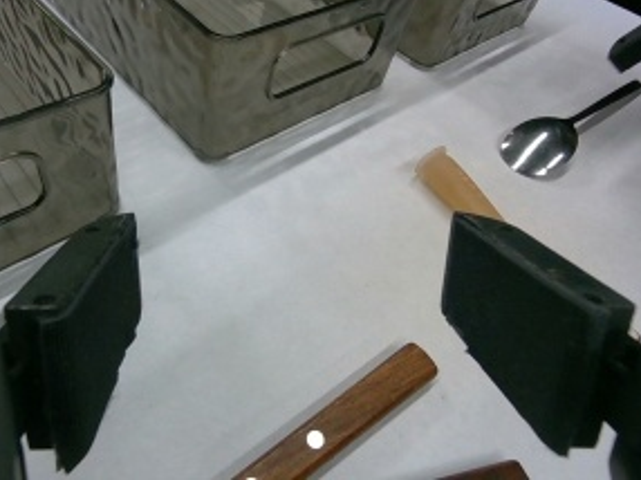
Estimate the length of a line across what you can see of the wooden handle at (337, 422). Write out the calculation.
Physical size ≈ 1.4 cm
Opposite edges: (326, 408), (350, 440)
Apparent size = √((350 − 326)² + (440 − 408)²) = 40 px
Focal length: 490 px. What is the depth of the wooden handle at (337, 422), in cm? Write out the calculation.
Distance = focal length × physical size ÷ apparent size = 490 × 1.4 ÷ 40 = 17.1 cm
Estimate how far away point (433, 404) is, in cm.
19.5
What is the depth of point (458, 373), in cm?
20.5
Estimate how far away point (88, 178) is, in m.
0.199
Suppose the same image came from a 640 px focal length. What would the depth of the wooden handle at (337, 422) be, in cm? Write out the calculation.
Distance = focal length × physical size ÷ apparent size = 640 × 1.4 ÷ 40 = 22.4 cm
